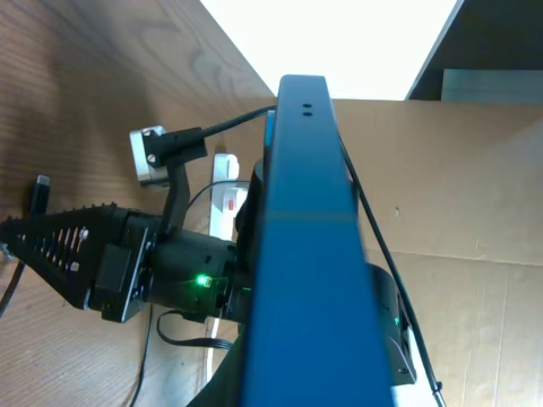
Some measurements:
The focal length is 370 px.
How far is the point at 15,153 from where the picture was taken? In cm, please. about 26.8 centimetres
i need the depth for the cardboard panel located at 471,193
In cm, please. about 89.9 centimetres
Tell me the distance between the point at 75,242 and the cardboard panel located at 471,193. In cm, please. about 91.1 centimetres
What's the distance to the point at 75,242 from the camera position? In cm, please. about 24.7 centimetres
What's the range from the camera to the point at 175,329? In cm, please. about 54.4 centimetres
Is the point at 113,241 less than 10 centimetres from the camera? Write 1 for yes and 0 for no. 0
